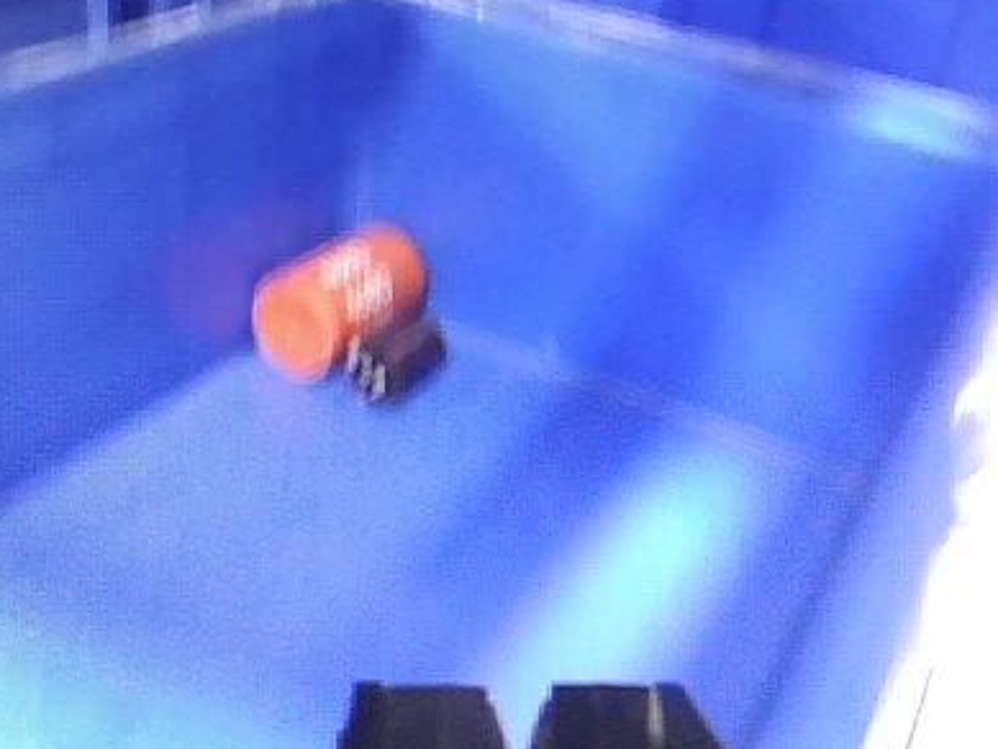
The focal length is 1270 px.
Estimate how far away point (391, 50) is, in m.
0.564
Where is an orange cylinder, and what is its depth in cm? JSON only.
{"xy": [360, 283], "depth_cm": 56.9}
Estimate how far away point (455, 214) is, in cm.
59.0
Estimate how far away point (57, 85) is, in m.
0.409
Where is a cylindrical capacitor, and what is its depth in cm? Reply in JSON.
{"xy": [391, 360], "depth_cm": 54.4}
